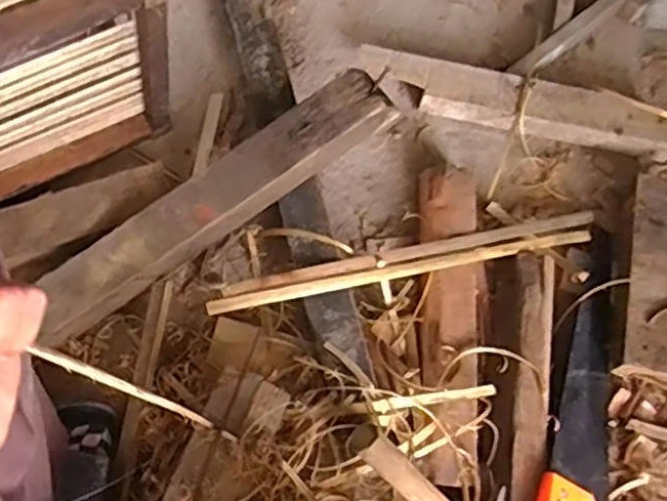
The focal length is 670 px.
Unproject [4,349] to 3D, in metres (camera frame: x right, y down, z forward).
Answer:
(-0.146, 0.044, 0.280)

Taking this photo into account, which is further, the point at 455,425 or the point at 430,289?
the point at 430,289

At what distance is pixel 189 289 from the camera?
779 mm

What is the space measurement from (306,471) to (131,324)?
261mm

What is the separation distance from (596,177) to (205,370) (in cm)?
54.4

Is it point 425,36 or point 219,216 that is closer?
point 219,216

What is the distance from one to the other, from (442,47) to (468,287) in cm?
35.6

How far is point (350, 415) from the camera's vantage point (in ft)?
2.174

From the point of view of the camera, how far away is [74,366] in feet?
1.171

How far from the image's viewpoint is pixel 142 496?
670 millimetres

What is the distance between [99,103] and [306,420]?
1.400 feet

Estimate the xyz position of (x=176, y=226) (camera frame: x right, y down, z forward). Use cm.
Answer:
(-17.6, -2.5, 73.2)

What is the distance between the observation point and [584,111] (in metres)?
0.877

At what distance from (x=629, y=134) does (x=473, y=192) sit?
20.5cm

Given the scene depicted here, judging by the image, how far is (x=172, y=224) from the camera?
73.4 centimetres

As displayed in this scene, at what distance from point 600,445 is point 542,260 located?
0.706 ft

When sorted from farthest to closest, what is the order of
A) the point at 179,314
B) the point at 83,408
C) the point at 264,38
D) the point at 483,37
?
the point at 483,37 → the point at 264,38 → the point at 179,314 → the point at 83,408

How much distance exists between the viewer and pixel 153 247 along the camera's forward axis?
28.42 inches

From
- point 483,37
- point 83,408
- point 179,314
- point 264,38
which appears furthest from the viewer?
point 483,37

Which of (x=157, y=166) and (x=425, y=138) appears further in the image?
(x=425, y=138)

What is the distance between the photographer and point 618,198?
2.880 feet

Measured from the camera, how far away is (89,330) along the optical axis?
2.439 feet

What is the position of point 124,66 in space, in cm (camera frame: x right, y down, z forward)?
(-22.7, -19.7, 71.7)
